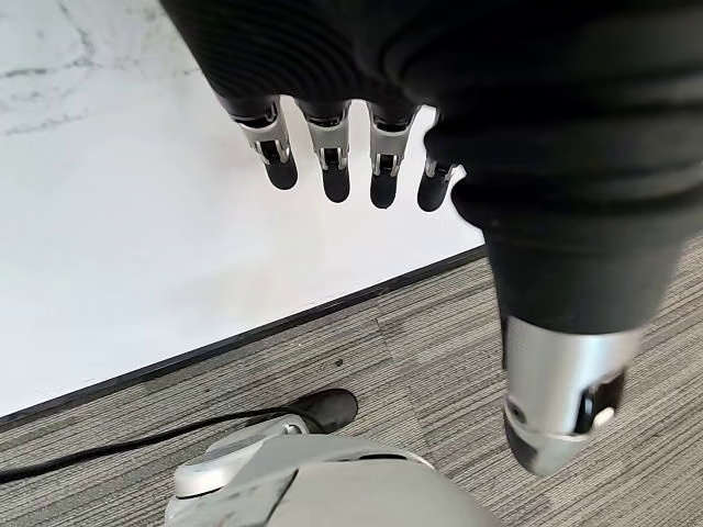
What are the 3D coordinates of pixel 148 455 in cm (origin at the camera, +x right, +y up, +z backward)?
(-29.4, -24.2, -48.5)

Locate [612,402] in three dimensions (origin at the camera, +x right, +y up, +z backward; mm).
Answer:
(62, -29, -84)

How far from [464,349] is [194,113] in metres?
0.537

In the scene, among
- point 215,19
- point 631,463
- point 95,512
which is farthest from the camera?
point 631,463

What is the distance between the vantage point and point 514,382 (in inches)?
3.25

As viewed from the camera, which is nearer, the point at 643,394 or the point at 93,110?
the point at 93,110

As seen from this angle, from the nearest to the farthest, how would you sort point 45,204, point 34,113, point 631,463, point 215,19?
1. point 215,19
2. point 34,113
3. point 45,204
4. point 631,463

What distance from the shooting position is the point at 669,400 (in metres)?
0.660

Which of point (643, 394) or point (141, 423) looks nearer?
point (141, 423)

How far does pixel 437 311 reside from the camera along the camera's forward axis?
610 millimetres

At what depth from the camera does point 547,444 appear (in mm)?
89

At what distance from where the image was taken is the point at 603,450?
1.990 ft

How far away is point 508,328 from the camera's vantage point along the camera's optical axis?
0.251 feet

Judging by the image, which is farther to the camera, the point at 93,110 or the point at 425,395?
the point at 425,395

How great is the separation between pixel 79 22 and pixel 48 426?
0.549 meters

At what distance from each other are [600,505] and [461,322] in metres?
0.382

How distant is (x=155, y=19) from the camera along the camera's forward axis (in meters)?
0.150

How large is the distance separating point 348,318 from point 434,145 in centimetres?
52.0

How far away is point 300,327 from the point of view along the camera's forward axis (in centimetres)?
55.8

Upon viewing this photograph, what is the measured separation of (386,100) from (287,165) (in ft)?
0.264

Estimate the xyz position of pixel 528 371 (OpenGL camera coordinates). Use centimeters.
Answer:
(3.6, -1.9, -7.4)

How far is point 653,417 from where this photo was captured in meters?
0.643

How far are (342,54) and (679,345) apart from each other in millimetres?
925
